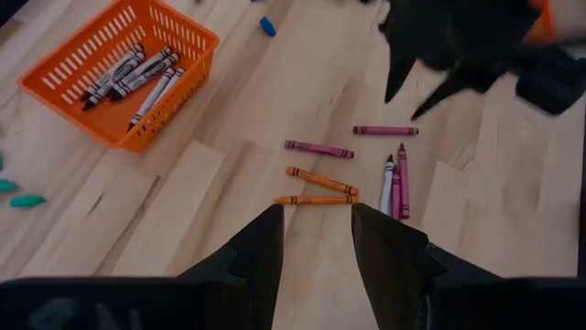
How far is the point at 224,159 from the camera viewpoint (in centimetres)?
32.4

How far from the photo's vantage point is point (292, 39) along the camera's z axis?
38.7 centimetres

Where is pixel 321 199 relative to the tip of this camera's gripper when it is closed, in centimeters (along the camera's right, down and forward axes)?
(1.9, 1.5, 21.0)

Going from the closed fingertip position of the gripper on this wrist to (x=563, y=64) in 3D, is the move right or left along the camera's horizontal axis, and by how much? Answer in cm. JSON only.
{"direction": "right", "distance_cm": 15.7}

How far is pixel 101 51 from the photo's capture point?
1.014 ft

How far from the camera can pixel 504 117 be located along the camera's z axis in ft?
1.313

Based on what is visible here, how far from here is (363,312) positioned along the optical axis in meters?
0.296

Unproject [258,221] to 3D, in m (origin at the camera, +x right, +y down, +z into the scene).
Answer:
(-0.011, 0.016, 0.087)

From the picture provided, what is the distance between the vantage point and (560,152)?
0.396 metres

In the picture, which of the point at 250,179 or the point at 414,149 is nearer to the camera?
the point at 250,179

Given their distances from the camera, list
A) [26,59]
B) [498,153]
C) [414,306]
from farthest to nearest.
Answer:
1. [498,153]
2. [26,59]
3. [414,306]

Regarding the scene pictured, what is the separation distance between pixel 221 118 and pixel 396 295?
300 millimetres

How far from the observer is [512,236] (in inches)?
13.65

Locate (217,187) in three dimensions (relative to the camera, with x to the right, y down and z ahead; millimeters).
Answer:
(-82, 21, 313)

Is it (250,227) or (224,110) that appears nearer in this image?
(250,227)

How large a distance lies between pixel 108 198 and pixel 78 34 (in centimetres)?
16.0

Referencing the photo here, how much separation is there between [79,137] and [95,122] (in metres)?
0.023

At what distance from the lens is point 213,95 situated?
345mm

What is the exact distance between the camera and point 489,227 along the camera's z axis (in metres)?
0.346

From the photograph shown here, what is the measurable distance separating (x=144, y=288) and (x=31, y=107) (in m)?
0.387

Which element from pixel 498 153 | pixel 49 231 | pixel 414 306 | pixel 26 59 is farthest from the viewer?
pixel 498 153

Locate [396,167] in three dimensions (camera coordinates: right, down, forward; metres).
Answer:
(0.120, -0.001, 0.349)

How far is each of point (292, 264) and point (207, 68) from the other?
0.231m

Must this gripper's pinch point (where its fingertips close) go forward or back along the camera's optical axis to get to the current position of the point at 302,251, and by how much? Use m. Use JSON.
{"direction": "forward", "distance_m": 0.196}

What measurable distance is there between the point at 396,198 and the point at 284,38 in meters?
0.246

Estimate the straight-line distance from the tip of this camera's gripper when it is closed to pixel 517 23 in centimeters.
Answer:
19.9
